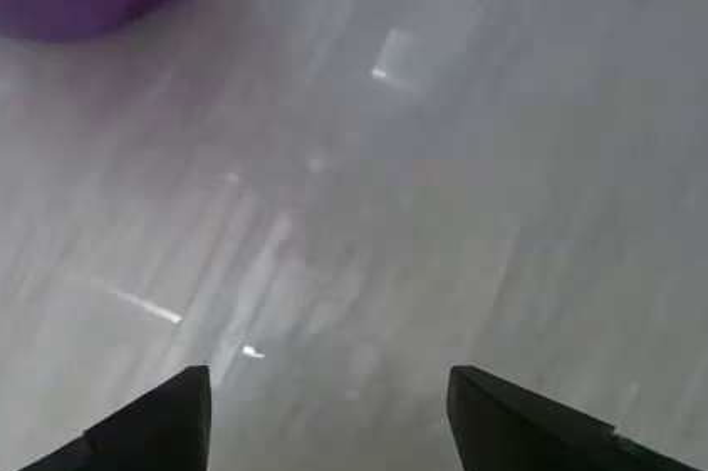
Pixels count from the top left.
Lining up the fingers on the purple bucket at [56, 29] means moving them 8.3 centimeters left and 7.9 centimeters up.
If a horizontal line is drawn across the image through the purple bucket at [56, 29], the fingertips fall below it.
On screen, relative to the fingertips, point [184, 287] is higher.
